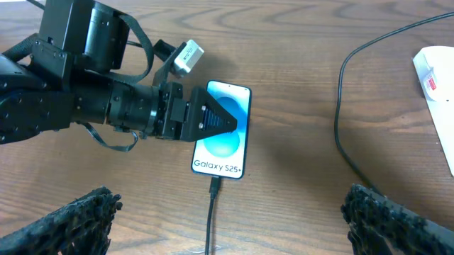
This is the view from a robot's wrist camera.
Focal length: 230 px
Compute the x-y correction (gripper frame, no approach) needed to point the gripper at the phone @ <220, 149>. left 0.8 centimeters, then down 10.4 centimeters
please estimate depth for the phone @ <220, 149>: 34.5 centimeters
